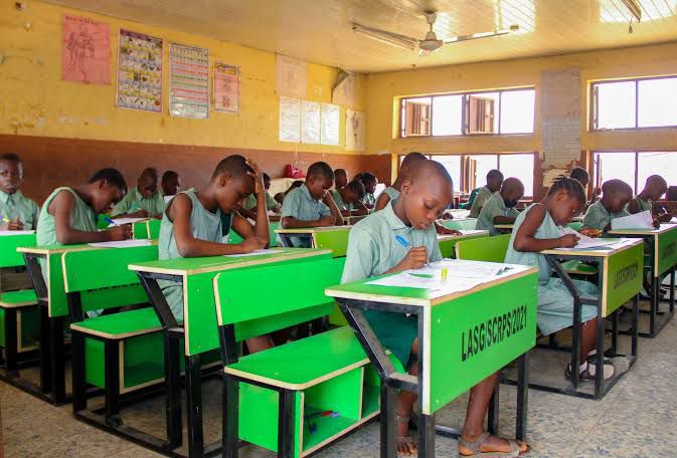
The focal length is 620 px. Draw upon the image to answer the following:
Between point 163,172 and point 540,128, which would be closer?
point 163,172

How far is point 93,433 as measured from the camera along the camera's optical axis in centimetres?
272

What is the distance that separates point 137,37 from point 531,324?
6734 mm

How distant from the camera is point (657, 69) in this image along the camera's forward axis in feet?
29.8

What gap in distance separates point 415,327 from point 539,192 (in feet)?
27.3

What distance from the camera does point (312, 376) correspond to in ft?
6.58

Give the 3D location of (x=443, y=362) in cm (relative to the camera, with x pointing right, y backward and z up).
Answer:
(30, -180, -39)

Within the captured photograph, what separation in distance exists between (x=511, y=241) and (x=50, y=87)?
5646 mm

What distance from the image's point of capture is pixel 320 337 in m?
2.52

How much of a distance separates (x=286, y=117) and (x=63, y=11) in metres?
3.87

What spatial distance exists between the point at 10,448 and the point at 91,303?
2.47ft

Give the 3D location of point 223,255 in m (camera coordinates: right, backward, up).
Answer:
(-0.53, -2.84, -0.12)

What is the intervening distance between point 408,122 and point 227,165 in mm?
9047

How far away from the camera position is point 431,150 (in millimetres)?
11242

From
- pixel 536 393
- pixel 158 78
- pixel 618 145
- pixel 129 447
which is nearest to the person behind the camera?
pixel 129 447

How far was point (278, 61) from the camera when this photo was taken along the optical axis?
9828 mm

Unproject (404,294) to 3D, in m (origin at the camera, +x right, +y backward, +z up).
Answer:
(0.19, -1.74, -0.19)

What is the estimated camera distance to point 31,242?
3.94 meters

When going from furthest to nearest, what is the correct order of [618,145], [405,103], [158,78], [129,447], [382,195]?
[405,103]
[618,145]
[158,78]
[382,195]
[129,447]

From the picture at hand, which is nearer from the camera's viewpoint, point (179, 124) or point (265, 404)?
point (265, 404)

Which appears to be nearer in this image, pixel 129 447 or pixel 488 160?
pixel 129 447

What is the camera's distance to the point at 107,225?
4758 mm

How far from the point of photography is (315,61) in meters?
10.5
